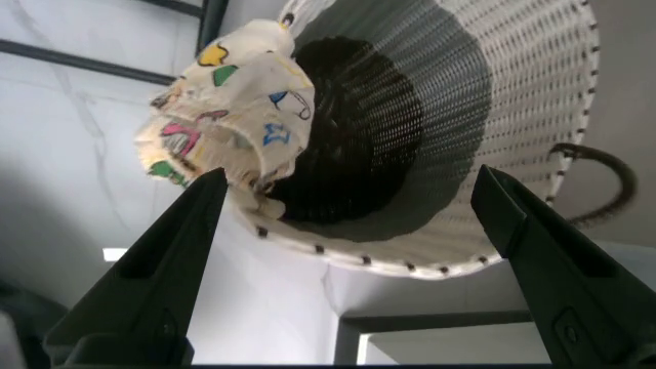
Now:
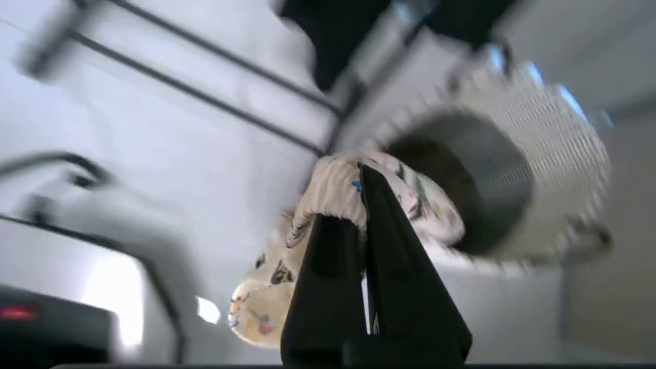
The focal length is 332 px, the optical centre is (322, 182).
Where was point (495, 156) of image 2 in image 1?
[435, 47]
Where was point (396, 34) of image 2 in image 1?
out of view
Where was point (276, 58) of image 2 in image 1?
out of view
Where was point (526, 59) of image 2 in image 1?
out of view
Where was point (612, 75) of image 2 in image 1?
out of view
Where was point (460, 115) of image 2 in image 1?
out of view
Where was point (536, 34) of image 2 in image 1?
out of view
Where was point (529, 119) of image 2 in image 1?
out of view
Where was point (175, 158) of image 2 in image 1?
out of view
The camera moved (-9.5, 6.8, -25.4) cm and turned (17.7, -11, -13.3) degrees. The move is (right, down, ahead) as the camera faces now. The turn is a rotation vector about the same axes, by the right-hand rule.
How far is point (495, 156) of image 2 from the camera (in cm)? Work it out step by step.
Same point in image 1: (435, 47)
Lens distortion: small
Corrected for the turn = (435, 47) rotated by (-17.7, 11, 13.3) degrees = (520, 186)
Parallax in y = 186 - 156 = 30 px
Pixels from centre = 186 - 182 = 4 px
Depth = (focal length · move down - pixels from centre · move ahead) / parallax = (332 · 6.8 - 4 · (-25.4)) / 30 = (2257.6 - (-101.6)) / 30 = 2359.2 / 30 = 78.6 cm
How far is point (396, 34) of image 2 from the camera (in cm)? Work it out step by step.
Same point in image 1: out of view, so can't triangulate
Depth ≈ 107.1 cm
